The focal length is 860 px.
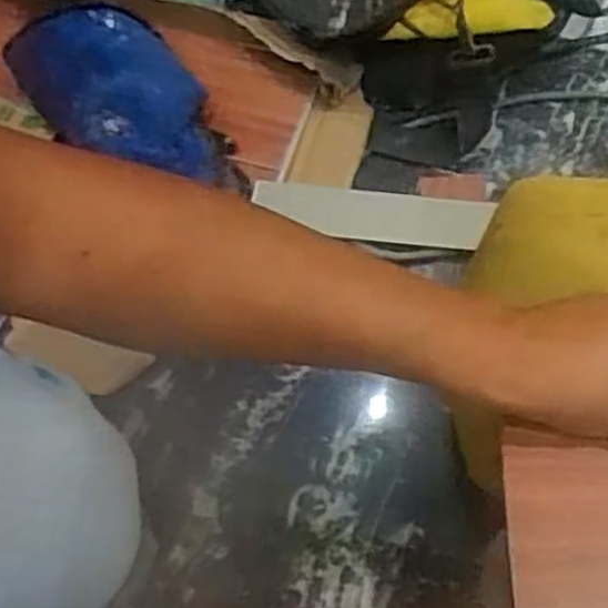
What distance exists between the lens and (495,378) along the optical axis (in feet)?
1.34

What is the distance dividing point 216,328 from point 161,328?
0.082 feet

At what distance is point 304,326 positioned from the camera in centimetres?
40.3

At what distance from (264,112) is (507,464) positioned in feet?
1.69

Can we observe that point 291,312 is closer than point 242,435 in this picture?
Yes

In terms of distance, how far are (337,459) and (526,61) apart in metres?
0.44

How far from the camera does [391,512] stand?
0.71 meters

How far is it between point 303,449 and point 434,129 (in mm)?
335

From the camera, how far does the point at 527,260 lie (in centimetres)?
53.3

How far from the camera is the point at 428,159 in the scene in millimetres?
834

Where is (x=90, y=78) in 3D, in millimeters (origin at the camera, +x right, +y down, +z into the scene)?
(-204, -220, 842)

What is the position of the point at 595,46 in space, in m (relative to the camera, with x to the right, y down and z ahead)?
(0.303, -0.269, 0.845)

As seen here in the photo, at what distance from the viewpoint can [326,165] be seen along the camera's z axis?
826 mm

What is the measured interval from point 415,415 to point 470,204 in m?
0.20

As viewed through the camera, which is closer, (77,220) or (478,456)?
(77,220)

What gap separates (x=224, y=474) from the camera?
2.451 feet

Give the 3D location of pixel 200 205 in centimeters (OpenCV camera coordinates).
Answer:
(-4.6, -4.6, 39.5)

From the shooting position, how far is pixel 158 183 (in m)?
0.40

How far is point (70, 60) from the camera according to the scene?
84.4 centimetres

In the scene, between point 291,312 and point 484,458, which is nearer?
point 291,312

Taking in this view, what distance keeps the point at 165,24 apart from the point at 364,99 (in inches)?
8.60
